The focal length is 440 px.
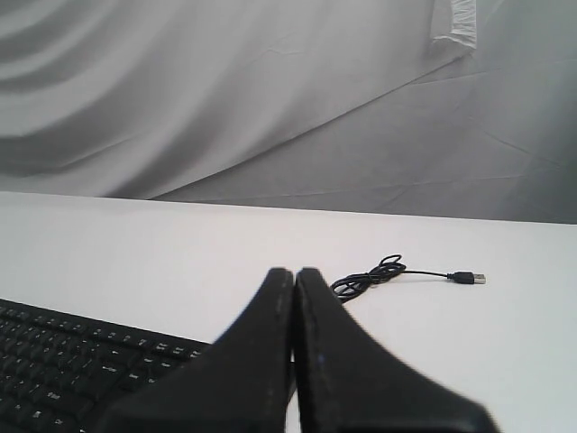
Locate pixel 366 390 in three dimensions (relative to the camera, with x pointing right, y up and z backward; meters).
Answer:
(0.011, -0.026, -0.060)

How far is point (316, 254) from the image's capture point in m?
0.595

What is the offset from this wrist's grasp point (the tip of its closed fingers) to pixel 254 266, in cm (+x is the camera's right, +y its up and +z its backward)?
(-4.5, -5.6, -46.5)

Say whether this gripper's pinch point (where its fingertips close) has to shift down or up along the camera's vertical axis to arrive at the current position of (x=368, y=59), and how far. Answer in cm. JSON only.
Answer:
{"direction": "up", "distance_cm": 33.2}

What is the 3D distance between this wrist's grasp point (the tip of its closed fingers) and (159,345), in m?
0.336

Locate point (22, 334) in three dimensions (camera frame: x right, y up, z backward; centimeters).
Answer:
(-27.2, -14.0, -46.1)

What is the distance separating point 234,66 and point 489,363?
34.11 inches

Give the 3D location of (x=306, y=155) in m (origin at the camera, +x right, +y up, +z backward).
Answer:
(0.048, 0.107, -1.112)

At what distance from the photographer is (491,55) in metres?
0.892

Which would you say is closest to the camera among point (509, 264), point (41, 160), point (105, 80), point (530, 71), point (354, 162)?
point (509, 264)

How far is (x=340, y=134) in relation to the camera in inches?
41.74

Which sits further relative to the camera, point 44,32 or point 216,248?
point 44,32

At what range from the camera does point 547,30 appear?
33.26 inches

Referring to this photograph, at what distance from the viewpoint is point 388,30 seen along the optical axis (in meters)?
0.928

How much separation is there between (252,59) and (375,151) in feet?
1.177

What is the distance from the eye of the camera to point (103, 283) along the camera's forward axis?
585 millimetres

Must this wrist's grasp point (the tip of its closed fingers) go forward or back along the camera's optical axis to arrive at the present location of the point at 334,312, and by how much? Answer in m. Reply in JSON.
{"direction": "back", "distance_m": 0.030}

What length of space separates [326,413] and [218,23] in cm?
107.1

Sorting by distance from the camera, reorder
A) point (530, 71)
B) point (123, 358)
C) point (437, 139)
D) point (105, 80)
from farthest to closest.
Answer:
point (105, 80)
point (437, 139)
point (530, 71)
point (123, 358)

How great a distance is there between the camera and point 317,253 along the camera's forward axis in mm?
598

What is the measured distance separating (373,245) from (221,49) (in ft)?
2.185

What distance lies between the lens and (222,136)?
3.833 ft

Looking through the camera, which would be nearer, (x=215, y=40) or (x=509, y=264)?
(x=509, y=264)

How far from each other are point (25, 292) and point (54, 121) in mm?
866

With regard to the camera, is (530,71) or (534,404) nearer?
(534,404)

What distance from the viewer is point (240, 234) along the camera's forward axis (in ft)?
2.240

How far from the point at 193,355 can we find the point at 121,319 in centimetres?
14.8
